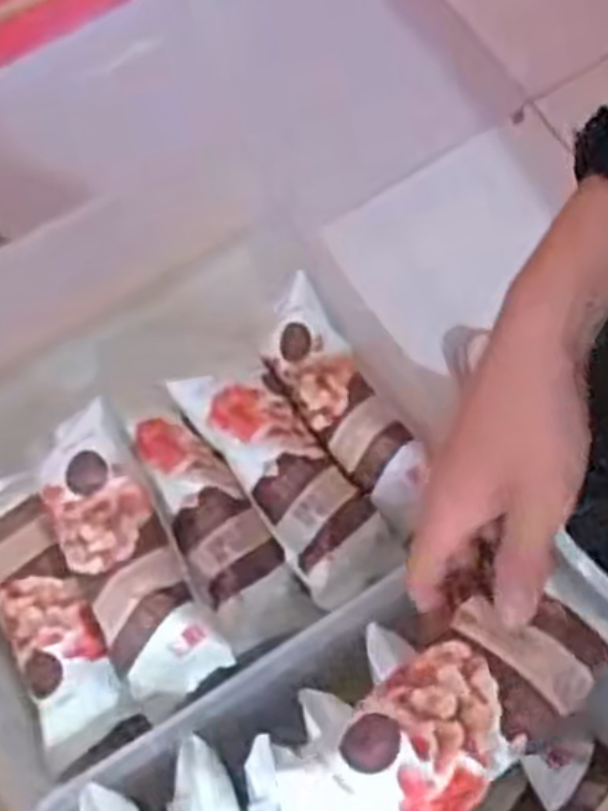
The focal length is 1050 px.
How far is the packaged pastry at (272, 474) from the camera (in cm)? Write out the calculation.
Opposite edges: (211, 374), (363, 589)
Actual span: about 15.0 cm
Span in the image = sqrt((363 - 211)^2 + (589 - 374)^2) = 263 px
Distance from the camera = focal length * actual span / span in the image = 1050 * 15.0 / 263 = 59.9 cm
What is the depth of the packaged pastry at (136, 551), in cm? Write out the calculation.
Opposite edges: (56, 430), (192, 693)
Actual span: about 15.7 cm
Span in the image = sqrt((192 - 56)^2 + (693 - 430)^2) = 296 px
Distance from the camera = focal length * actual span / span in the image = 1050 * 15.7 / 296 = 55.7 cm
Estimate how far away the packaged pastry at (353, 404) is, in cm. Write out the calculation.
Opposite edges: (278, 306), (419, 513)
Actual span: about 14.6 cm
Span in the image = sqrt((419 - 278)^2 + (513 - 306)^2) = 250 px
Distance from the camera = focal length * actual span / span in the image = 1050 * 14.6 / 250 = 61.3 cm
